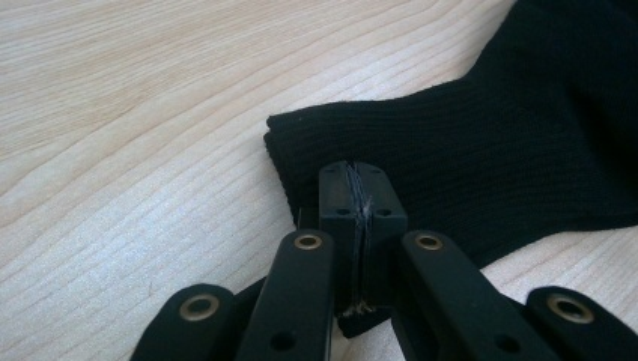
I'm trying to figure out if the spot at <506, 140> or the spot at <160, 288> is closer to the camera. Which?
spot at <160, 288>
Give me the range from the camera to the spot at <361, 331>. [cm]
8.6
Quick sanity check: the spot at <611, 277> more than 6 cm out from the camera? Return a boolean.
True
